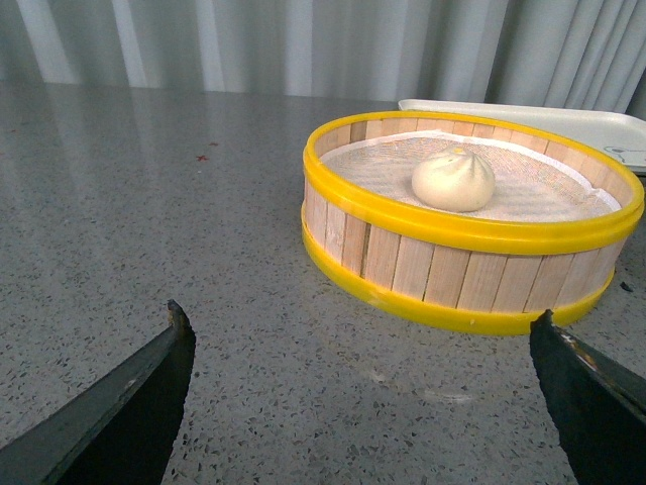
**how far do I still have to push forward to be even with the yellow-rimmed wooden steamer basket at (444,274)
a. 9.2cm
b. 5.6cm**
a. 9.2cm

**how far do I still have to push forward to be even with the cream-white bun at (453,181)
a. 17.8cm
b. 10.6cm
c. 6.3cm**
a. 17.8cm

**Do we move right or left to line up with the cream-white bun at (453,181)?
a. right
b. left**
a. right

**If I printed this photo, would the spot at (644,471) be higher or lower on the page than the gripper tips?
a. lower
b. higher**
a. lower

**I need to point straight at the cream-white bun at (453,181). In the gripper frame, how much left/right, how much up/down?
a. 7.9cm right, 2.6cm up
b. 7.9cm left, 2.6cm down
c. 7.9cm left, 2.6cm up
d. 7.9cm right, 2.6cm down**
d. 7.9cm right, 2.6cm down

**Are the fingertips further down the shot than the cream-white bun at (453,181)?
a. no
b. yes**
b. yes

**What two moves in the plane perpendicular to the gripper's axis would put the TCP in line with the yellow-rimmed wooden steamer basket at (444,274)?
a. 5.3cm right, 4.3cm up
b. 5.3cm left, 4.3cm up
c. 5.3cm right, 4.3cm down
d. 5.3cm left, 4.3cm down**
c. 5.3cm right, 4.3cm down

